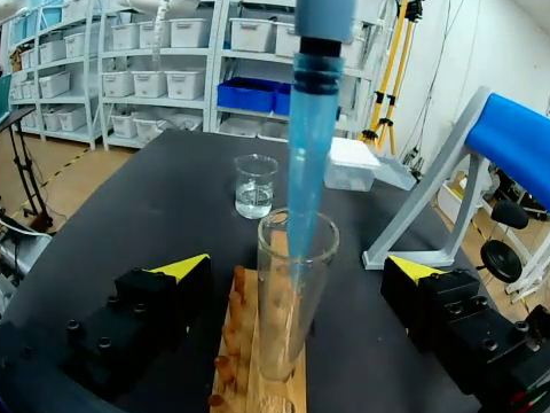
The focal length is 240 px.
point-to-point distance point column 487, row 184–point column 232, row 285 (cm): 282.2
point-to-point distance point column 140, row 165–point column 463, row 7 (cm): 302.2
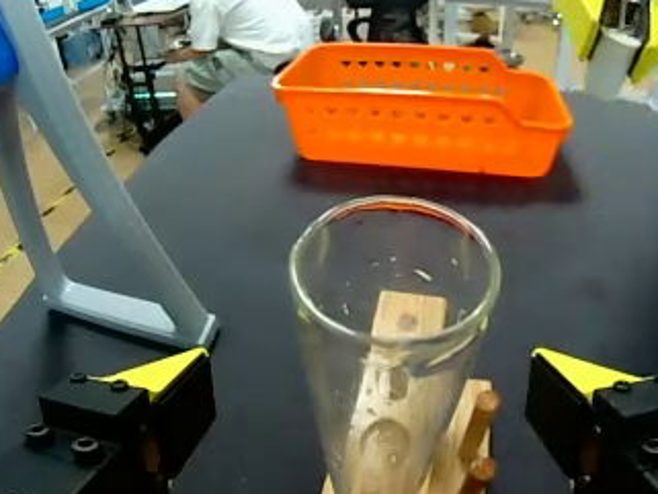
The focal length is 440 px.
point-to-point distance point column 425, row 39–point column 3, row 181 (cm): 147.3
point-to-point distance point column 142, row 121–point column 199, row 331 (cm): 224.8
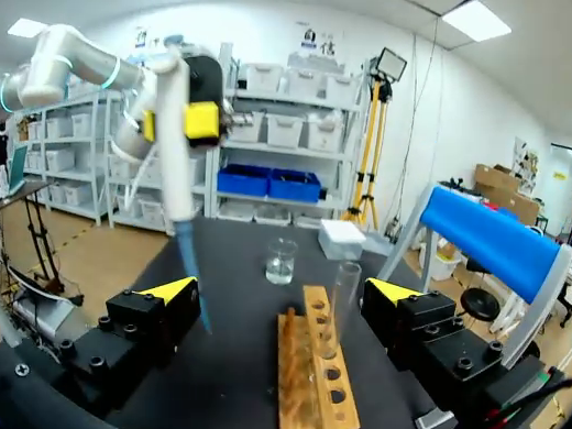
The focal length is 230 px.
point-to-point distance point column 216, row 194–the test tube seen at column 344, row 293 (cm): 182.0
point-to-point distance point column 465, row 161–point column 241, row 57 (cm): 311.0
